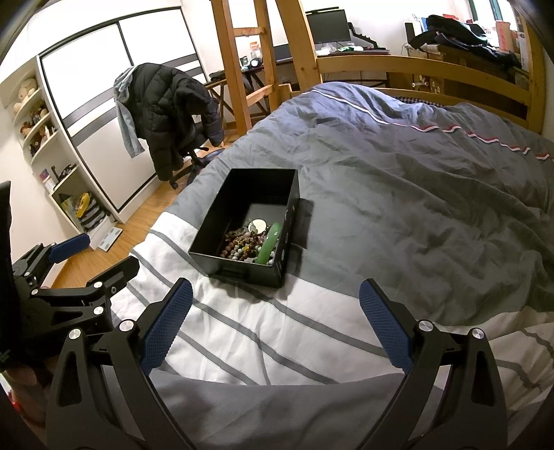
Nearer to camera: the surface at (296, 78), or the surface at (211, 122)?
The surface at (211, 122)
Find the depth of the surface at (94, 211). Measure in centimeters. No need to be exact. Say it as you would aloud.
One hundred forty-nine centimetres
How far does the surface at (162, 216) lie from the point of view of this shot? Measure in centimeters. No need to be exact. Say it as you would aloud.
Thirty-six centimetres
How much depth separates the surface at (181, 123) from the surface at (246, 51)? Measure in centimeters. No need to be exact. Say it as you would aloud.
Fifty-six centimetres
What distance is the surface at (297, 351) from the camera at? Measure in centimeters. No need to be exact. Say it as you would aloud.
Twenty centimetres
